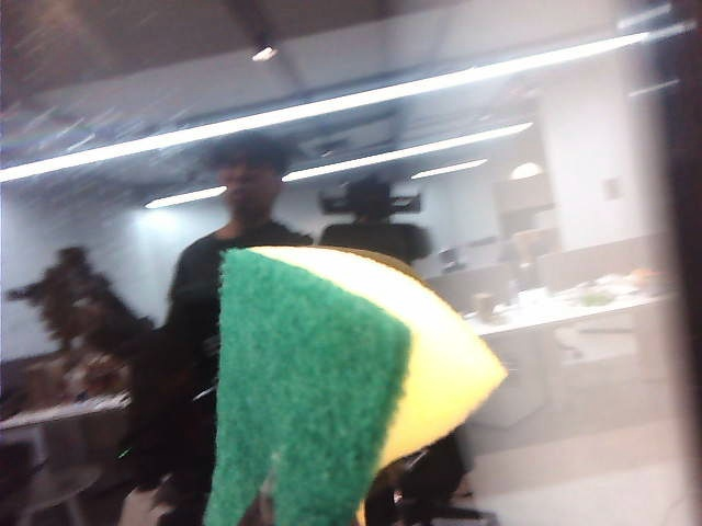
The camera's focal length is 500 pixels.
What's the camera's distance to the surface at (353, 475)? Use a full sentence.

As far as I can tell, the surface at (353, 475) is 80 mm from the camera.

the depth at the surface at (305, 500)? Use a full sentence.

The depth of the surface at (305, 500) is 81 mm.

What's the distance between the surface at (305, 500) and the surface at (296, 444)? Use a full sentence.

In the real scene, the surface at (305, 500) and the surface at (296, 444) are separated by 9 mm, point to point.

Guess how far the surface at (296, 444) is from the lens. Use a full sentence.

The depth of the surface at (296, 444) is 86 mm.

